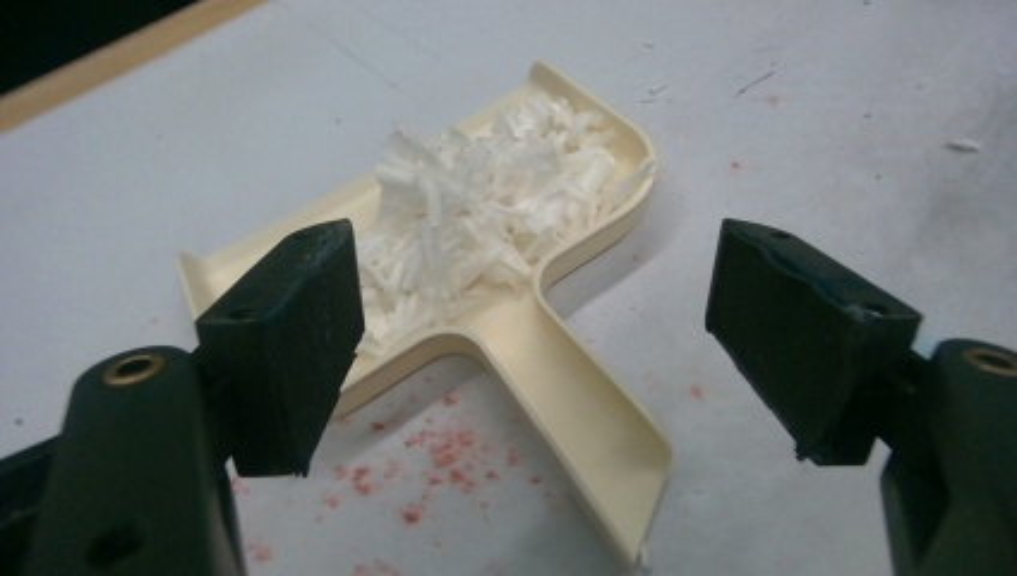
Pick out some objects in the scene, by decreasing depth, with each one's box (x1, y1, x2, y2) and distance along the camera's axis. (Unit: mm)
white plastic shaving: [357, 96, 652, 355]; 175 mm
red crumb: [245, 540, 273, 564]; 151 mm
cream plastic dustpan: [180, 62, 672, 566]; 150 mm

